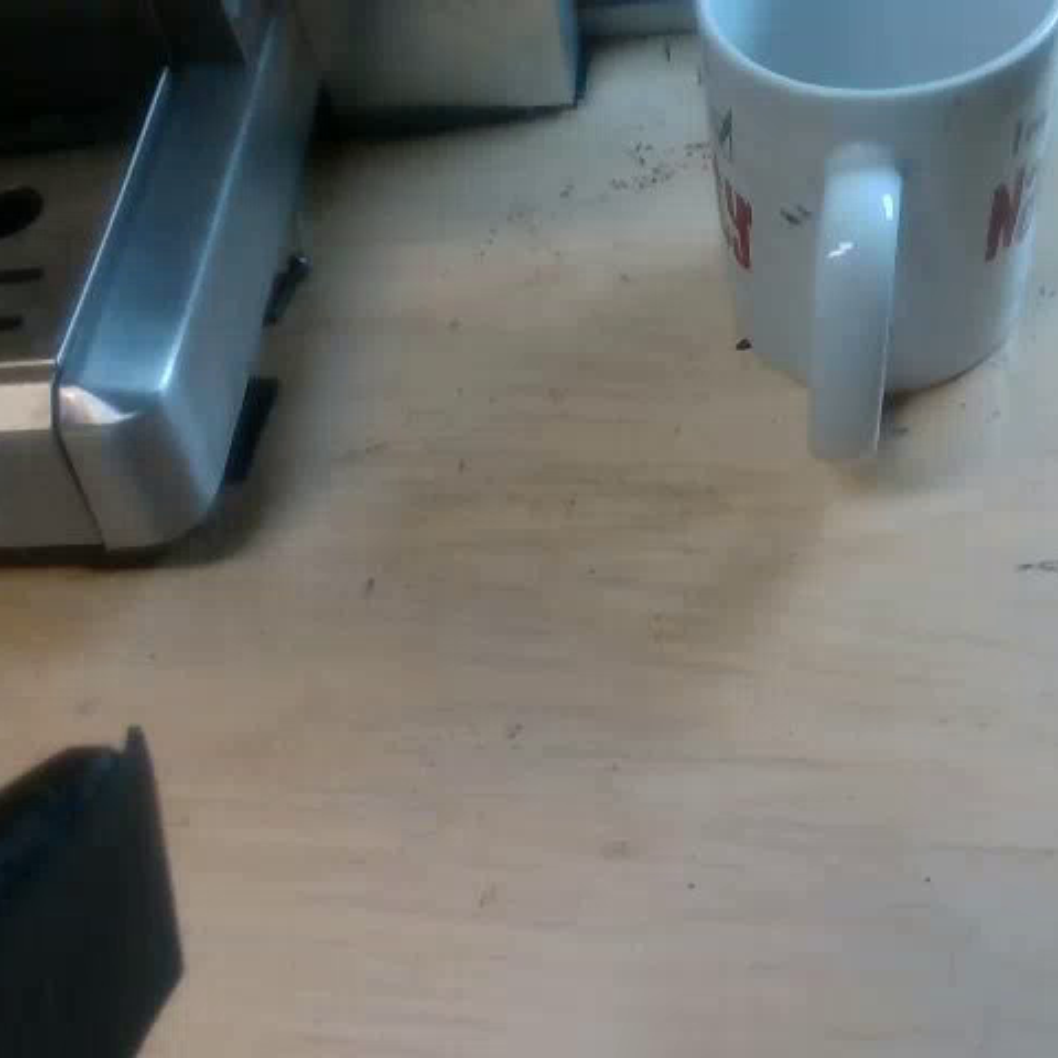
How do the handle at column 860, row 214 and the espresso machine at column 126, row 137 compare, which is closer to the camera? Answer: Going with the handle.
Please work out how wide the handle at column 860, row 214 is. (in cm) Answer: Approximately 1.5 cm.
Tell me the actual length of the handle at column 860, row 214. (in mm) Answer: It comes to about 68 mm.
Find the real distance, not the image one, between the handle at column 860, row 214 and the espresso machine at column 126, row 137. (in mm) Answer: Looks like 206 mm.
